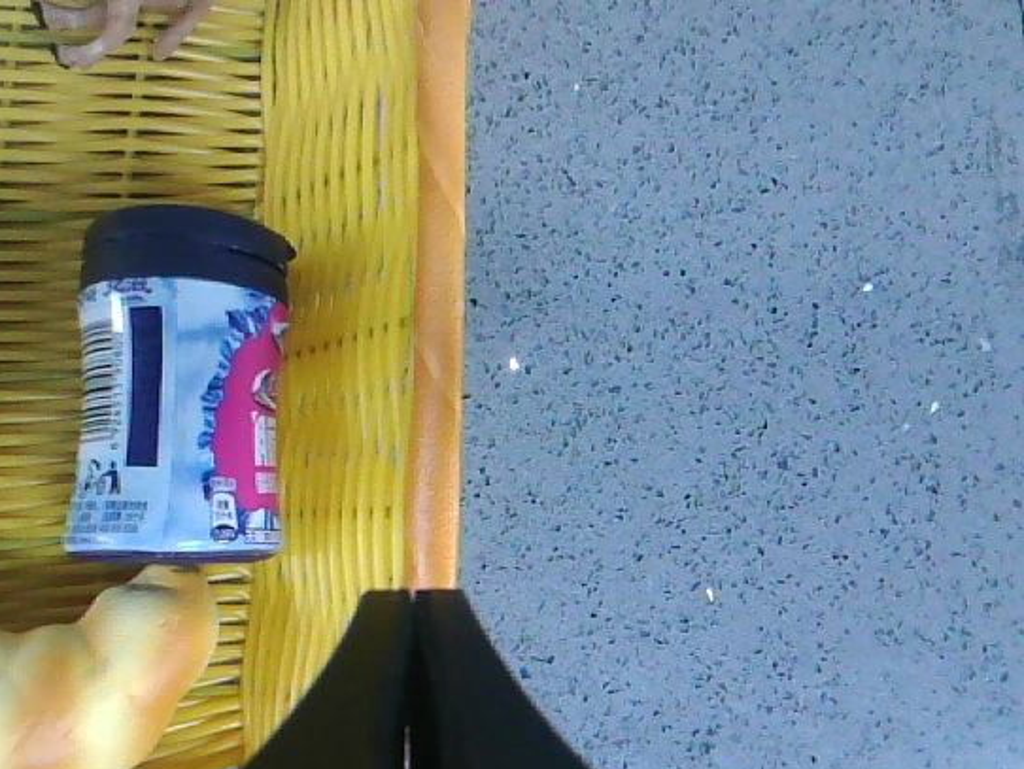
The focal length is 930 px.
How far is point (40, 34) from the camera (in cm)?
25.0
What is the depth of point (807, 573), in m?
0.294
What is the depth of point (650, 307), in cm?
29.0
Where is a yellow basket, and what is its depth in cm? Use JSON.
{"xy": [303, 114], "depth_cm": 24.8}
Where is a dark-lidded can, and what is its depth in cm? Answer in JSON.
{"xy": [182, 282], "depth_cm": 20.6}
